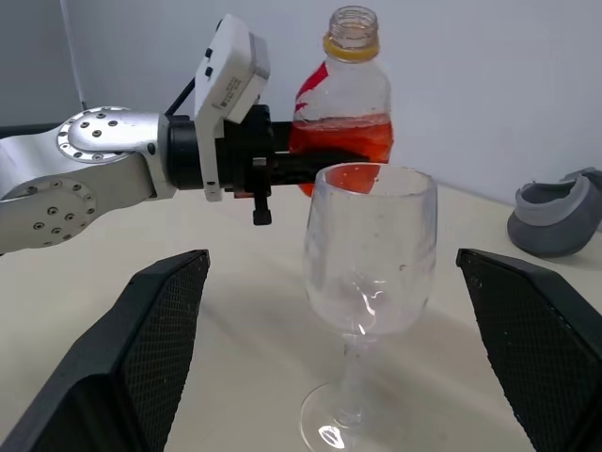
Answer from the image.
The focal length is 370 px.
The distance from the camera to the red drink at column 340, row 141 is 9.0 inches.
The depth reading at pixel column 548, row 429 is 2.6 inches.
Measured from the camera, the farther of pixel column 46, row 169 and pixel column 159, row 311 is pixel column 46, row 169.
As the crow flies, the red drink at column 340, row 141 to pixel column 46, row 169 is 6.8 inches.
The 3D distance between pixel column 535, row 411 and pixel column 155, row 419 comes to 2.8 inches.
